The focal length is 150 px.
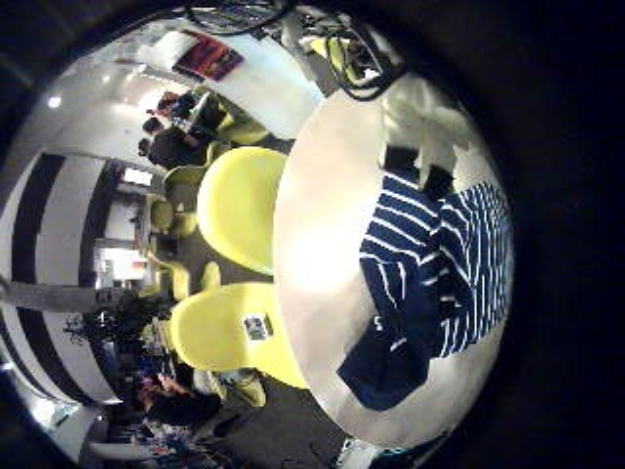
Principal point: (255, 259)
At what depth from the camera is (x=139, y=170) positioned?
10.169ft

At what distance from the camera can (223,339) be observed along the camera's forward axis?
0.72 m

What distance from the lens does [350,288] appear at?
20.4cm

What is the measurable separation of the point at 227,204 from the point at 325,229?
302mm

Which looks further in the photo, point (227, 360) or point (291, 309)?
point (227, 360)

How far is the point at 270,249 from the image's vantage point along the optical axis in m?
0.48

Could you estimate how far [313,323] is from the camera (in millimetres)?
241

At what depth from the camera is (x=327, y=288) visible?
0.757 feet

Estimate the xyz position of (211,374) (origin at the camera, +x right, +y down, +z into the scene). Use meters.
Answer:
(-0.372, 1.012, 1.058)

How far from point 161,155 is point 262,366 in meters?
2.21

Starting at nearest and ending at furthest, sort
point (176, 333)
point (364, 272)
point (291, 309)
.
point (364, 272)
point (291, 309)
point (176, 333)

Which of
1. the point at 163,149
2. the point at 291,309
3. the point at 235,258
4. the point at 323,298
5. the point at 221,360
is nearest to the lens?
the point at 323,298

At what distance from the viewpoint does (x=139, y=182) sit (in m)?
3.18

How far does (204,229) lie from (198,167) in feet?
4.01

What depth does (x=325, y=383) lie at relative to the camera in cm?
20.4

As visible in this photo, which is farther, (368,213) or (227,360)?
(227,360)

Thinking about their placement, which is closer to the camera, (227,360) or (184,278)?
(227,360)

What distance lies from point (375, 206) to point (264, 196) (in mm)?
360

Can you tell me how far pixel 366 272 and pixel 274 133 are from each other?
1.44m

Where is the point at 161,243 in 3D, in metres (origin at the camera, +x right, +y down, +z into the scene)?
(-2.034, -0.369, 2.869)

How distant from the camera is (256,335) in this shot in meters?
0.71

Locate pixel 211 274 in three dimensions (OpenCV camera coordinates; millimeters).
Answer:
(-541, 187, 1836)

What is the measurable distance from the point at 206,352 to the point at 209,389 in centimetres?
68.2
